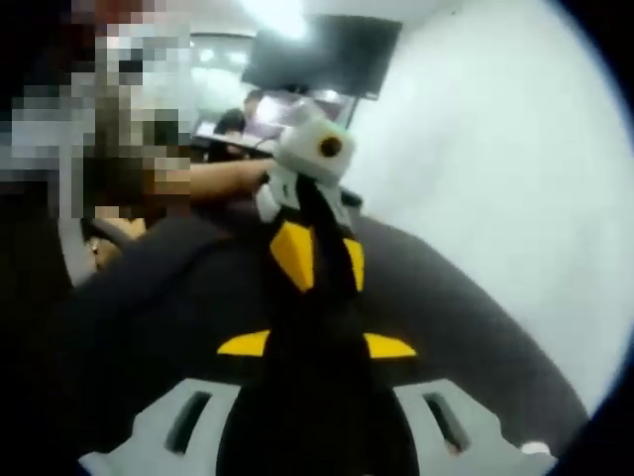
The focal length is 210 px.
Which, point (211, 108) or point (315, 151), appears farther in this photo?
point (211, 108)

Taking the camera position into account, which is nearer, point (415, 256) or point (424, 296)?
point (424, 296)

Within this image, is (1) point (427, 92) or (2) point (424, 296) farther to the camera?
(1) point (427, 92)

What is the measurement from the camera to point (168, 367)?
2.82 inches

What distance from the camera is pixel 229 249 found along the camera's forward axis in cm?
20.3

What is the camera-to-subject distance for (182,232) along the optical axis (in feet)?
0.639

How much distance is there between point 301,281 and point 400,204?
952 mm

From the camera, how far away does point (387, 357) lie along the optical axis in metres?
0.078

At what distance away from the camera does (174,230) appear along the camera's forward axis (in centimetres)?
19.2

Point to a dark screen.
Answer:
[322, 52]

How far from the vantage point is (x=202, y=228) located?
0.221 meters

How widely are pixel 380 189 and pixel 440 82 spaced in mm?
741

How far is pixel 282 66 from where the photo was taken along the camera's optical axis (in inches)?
25.47

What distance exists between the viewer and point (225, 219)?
0.269m

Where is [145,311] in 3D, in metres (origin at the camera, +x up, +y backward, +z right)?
(-0.044, -0.092, -0.107)

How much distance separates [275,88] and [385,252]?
2.601 ft

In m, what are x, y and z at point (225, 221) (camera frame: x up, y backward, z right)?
(0.025, -0.264, -0.124)

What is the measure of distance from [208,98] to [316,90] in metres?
2.315
